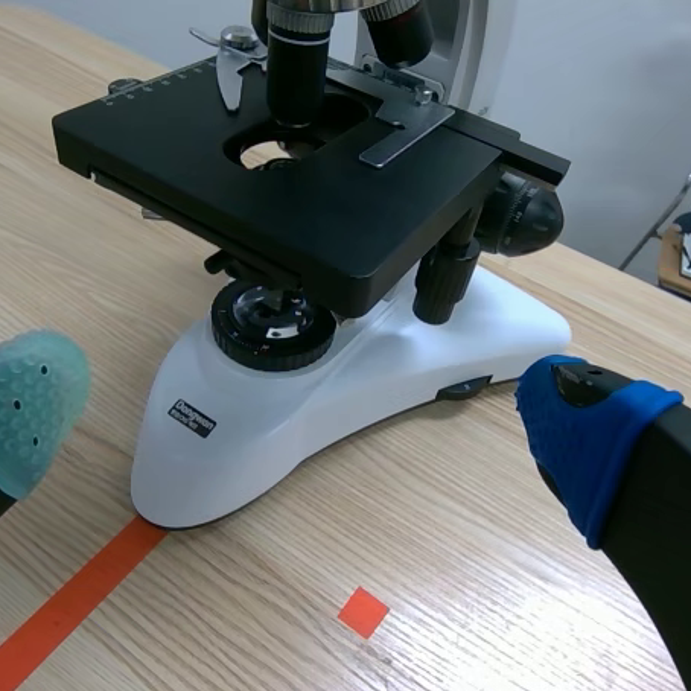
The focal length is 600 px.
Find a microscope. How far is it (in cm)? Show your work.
Position in the image: (262, 379)
Edge pixels: (224, 31), (386, 417)
Size in pixels = √((386 - 224)² + (417 - 31)²) = 419 px
Physical size ≈ 21.9 cm
Distance from the camera = focal length · physical size / size in pixels = 600 · 21.9 / 419 = 31.4 cm
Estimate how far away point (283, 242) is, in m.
0.19
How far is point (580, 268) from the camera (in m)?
0.54
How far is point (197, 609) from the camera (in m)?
0.29
